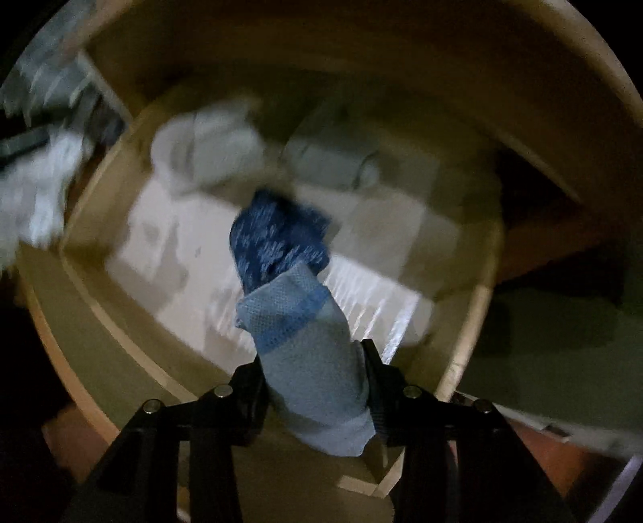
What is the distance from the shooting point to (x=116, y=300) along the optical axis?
0.605ft

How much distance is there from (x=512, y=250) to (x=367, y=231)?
125mm

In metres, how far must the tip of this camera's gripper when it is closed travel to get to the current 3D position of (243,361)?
0.099

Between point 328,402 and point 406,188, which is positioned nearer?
point 328,402

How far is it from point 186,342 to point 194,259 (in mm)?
79

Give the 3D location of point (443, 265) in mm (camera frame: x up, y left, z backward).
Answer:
(11, -113, -203)

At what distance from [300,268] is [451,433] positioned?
0.276ft

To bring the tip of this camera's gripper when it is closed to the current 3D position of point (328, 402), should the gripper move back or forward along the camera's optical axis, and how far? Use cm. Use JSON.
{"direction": "back", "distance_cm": 4.3}

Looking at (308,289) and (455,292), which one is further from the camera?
(455,292)

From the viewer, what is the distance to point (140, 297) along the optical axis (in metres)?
0.211

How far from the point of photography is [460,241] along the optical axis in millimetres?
197

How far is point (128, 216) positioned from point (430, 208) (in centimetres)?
33.4

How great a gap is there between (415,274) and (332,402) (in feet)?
0.492

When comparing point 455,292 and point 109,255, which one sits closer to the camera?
point 455,292

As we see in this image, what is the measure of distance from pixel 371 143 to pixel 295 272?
0.182 metres

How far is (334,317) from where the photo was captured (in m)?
0.095

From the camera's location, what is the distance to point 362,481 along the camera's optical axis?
0.382 feet

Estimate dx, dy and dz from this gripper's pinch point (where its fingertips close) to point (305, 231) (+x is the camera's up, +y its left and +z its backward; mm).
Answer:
(72, 10, -58)

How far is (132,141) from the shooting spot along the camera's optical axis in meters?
0.180

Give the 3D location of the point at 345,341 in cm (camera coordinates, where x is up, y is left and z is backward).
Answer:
(-2.5, -1.1, -9.5)

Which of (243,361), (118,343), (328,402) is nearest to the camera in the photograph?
(328,402)

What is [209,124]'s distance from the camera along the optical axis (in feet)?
0.693

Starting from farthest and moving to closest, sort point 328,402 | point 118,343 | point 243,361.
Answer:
point 243,361 → point 118,343 → point 328,402

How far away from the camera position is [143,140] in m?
0.191

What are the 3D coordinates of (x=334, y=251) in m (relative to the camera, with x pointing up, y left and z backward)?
(0.022, -0.015, -0.210)

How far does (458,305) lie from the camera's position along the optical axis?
0.152 m

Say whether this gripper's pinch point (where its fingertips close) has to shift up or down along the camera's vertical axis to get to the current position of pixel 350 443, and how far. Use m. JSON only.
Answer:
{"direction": "down", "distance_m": 0.036}
